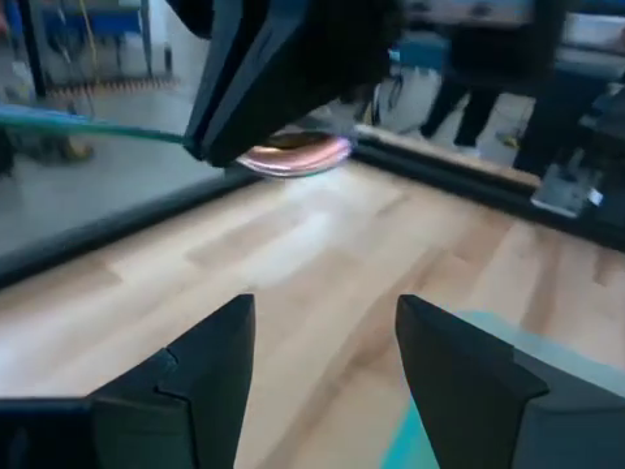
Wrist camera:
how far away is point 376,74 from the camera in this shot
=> 17.3 centimeters
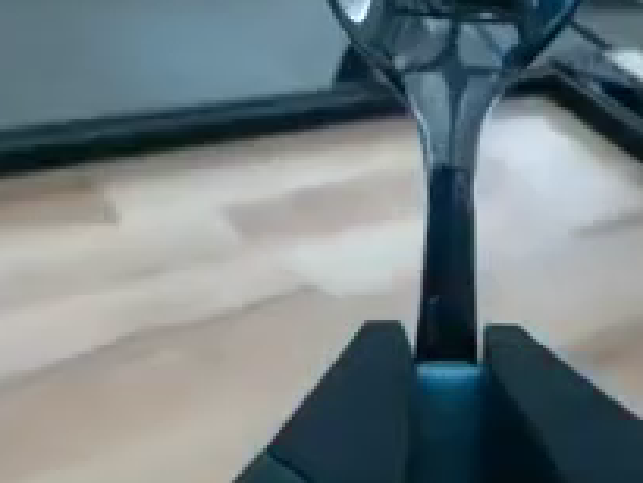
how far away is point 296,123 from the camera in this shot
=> 64.1 centimeters
